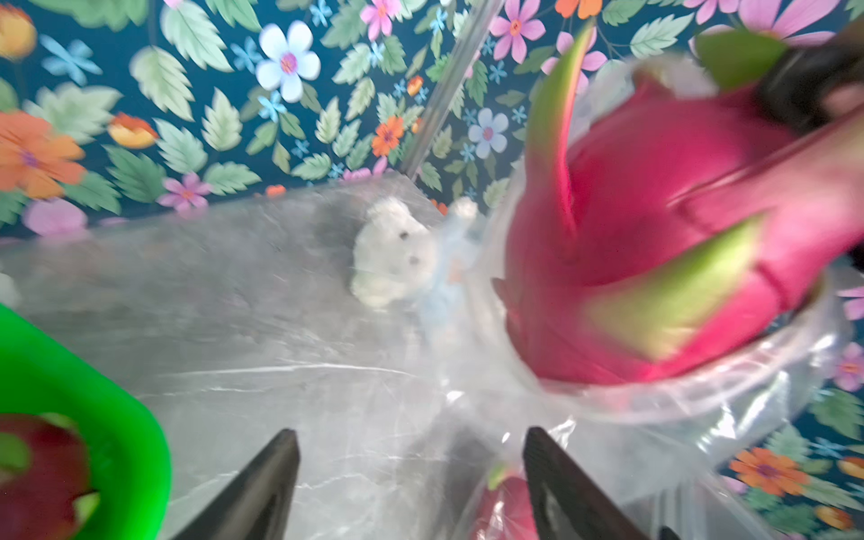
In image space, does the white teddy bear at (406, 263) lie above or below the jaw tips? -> The white teddy bear at (406, 263) appears above the jaw tips in the picture.
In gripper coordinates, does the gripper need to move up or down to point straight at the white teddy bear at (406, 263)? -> In the gripper's own frame, the vertical direction toward the white teddy bear at (406, 263) is down.
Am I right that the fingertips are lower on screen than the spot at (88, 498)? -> No.
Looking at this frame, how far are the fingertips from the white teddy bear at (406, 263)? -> The white teddy bear at (406, 263) is 0.314 metres away.
